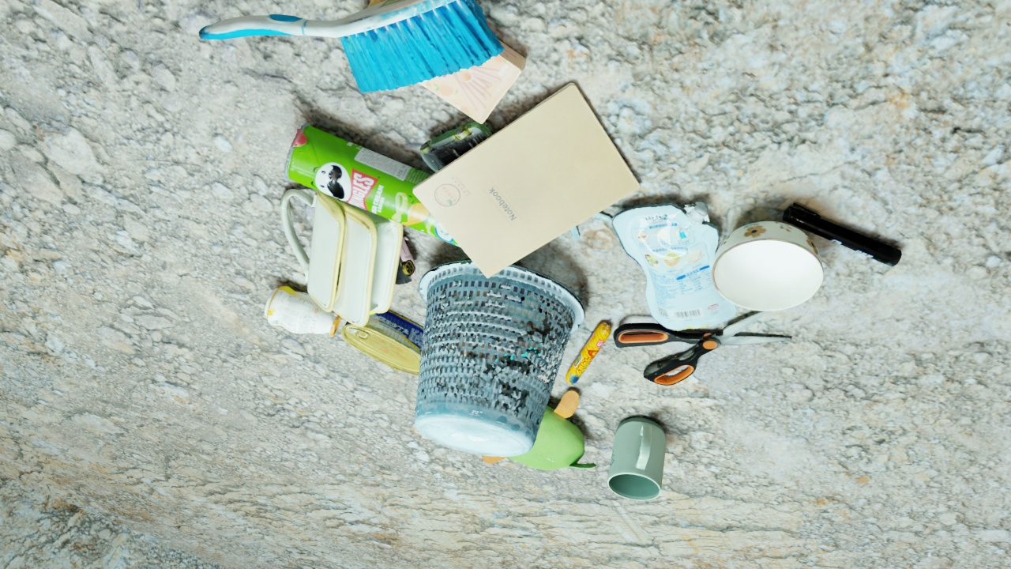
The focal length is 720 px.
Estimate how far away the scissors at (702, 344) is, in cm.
97.2
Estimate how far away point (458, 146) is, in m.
0.784
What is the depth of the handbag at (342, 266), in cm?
93.4
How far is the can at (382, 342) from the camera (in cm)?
110.7
